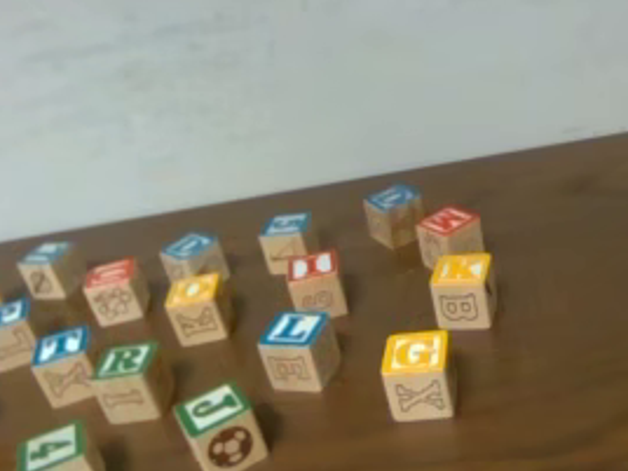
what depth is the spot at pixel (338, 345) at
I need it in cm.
42
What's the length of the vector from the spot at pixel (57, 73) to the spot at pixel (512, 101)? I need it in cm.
35
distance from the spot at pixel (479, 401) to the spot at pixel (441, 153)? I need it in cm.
30
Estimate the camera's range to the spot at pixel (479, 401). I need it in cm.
35
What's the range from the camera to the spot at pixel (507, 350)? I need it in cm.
38
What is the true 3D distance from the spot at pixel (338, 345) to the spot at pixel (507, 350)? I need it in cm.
10
